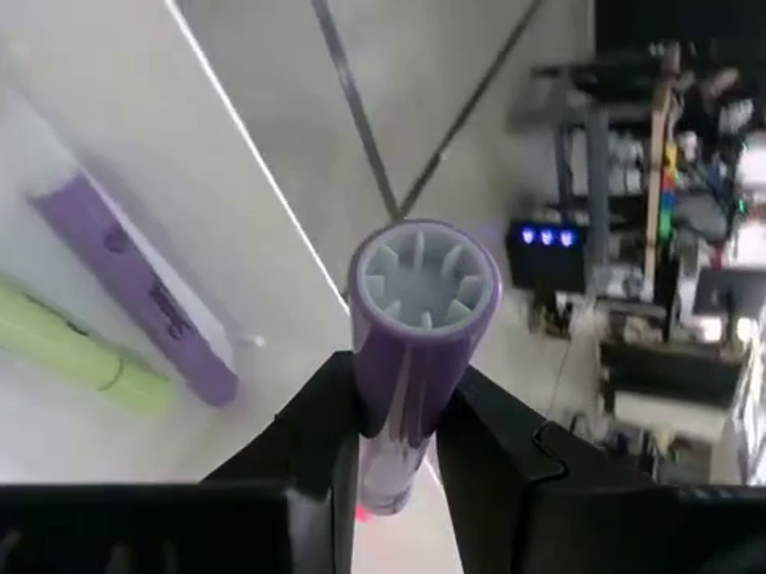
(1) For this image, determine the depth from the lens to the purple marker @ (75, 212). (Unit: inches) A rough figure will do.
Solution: Around 6 inches.
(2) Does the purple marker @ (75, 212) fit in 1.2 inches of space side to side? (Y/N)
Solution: Y
